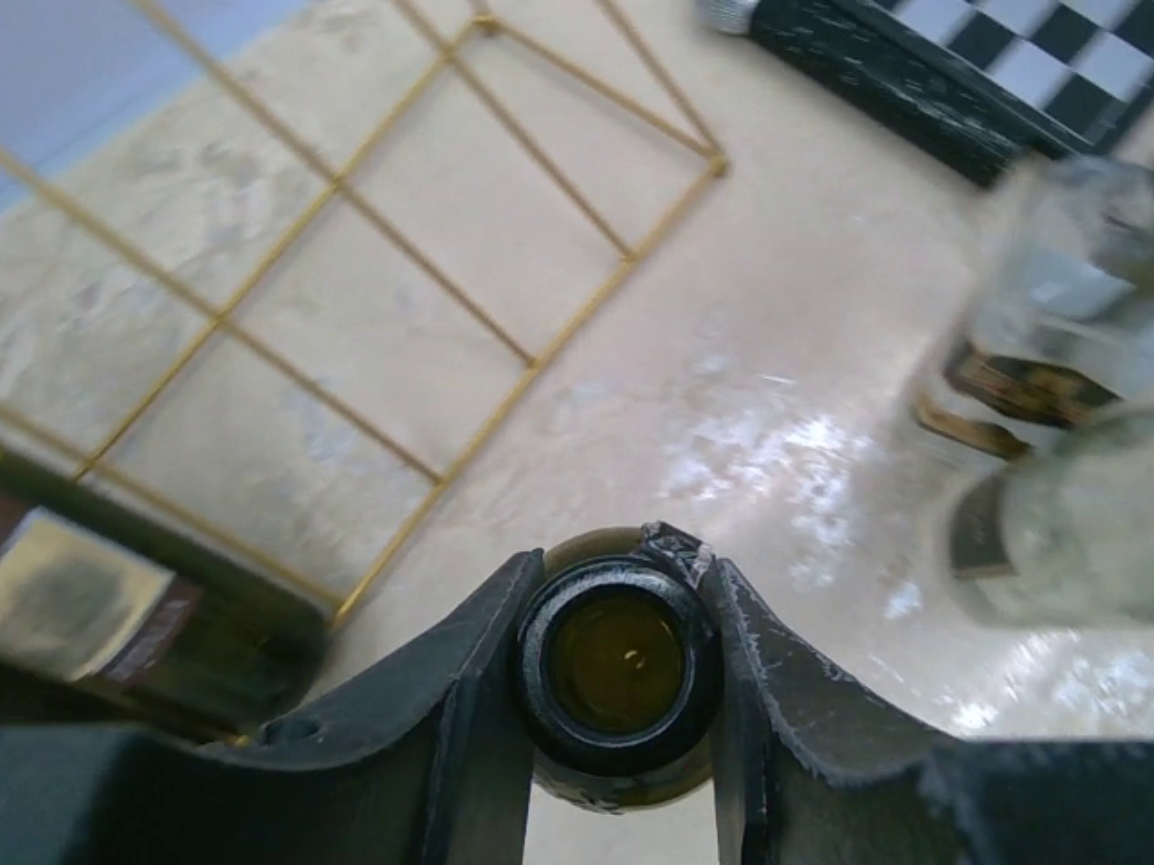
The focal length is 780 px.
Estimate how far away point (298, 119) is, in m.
0.518
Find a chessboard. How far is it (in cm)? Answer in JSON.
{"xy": [996, 80], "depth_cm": 46.5}
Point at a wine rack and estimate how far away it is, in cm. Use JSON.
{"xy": [684, 202], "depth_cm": 48.0}
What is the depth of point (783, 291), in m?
0.464
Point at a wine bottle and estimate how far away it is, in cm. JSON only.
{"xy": [45, 584], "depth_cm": 30.9}
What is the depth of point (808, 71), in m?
0.478
